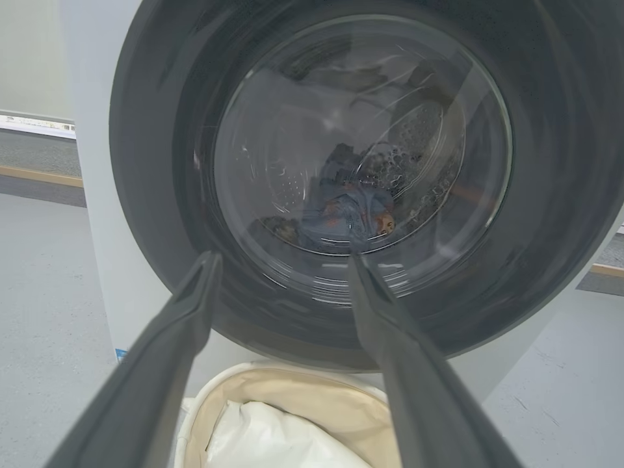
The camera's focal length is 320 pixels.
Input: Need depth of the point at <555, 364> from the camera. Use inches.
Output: It's about 34.6 inches away.
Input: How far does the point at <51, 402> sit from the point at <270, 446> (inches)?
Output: Close to 16.6 inches.
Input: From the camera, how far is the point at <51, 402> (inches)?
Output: About 21.5 inches.
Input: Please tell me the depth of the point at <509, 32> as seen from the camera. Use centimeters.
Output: About 25.8 centimeters.
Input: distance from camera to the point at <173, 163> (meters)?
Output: That's 0.314 meters.
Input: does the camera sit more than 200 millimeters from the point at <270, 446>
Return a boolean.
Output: True
